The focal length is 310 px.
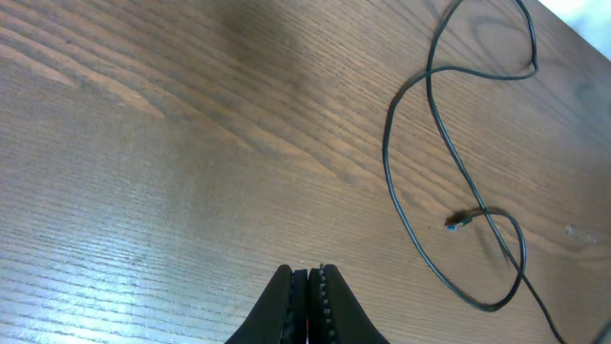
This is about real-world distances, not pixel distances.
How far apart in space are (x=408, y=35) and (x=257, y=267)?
0.962 feet

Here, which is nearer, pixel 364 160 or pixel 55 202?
pixel 55 202

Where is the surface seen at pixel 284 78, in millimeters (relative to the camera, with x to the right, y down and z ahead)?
(-21, -86, 285)

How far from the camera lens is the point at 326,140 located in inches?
11.81

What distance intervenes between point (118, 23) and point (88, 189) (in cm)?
12.7

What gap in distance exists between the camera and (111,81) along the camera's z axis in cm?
22.9

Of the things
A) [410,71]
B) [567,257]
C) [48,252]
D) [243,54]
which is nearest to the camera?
[48,252]

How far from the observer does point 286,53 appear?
0.287m

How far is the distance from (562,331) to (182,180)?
54.9 cm

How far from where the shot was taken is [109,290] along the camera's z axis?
22.4 centimetres

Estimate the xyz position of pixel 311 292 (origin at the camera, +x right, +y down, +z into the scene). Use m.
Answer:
(0.001, 0.033, 0.085)

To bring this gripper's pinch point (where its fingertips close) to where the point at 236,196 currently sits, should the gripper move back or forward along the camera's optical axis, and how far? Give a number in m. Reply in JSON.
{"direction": "forward", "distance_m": 0.168}

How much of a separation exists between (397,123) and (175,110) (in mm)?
222

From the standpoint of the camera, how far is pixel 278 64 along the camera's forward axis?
0.283 m

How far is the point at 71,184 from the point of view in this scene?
21.7cm

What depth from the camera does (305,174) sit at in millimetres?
289

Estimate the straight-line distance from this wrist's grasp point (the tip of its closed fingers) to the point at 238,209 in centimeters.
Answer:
17.8

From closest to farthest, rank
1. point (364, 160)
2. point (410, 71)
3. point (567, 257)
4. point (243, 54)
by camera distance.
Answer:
point (243, 54) < point (364, 160) < point (410, 71) < point (567, 257)

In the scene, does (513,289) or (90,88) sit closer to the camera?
(90,88)

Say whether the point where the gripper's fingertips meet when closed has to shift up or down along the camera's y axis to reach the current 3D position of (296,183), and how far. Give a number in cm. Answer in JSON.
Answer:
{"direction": "up", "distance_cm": 2.3}

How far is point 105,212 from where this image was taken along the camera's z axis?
22.5 cm

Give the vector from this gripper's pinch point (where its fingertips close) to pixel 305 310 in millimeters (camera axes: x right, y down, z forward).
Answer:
(0, 3, -13)

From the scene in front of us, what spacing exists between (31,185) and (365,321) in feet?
0.813

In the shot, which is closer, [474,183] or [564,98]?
[474,183]

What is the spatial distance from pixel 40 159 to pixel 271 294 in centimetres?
22.6

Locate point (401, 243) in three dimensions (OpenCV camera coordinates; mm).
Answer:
(100, 76, 331)

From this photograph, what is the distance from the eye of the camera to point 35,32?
0.697 ft
